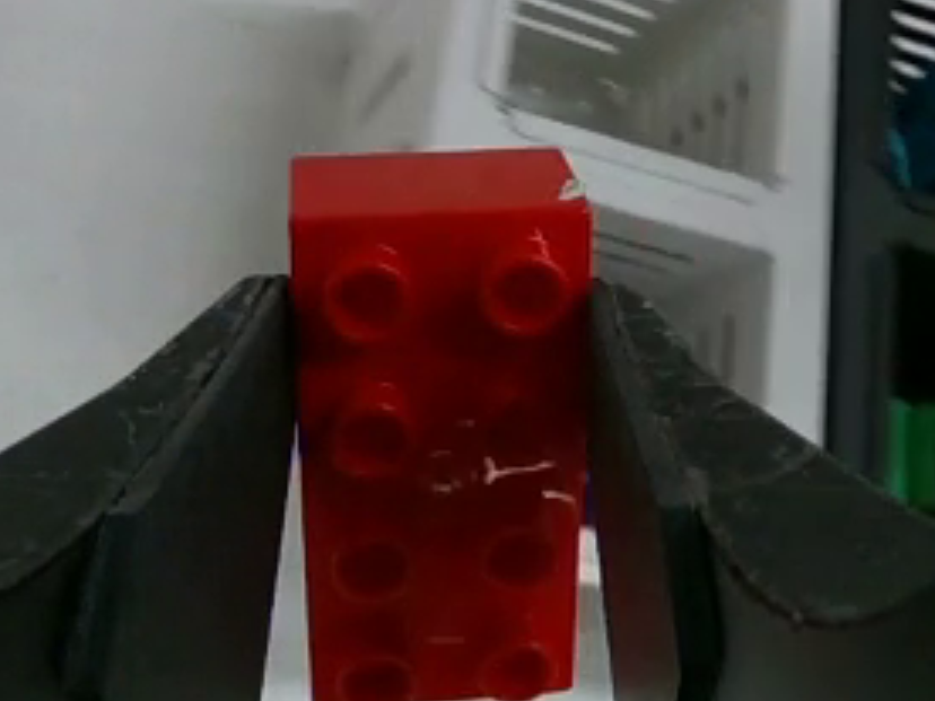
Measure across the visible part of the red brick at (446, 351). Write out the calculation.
Real span ≈ 6.3 cm
Opposite edges: (438, 154), (462, 699)
Span in pixels = √((462 − 438)² + (699 − 154)²) = 546 px
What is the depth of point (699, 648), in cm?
6.8
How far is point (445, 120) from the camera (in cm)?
30.5
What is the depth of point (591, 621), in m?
0.404
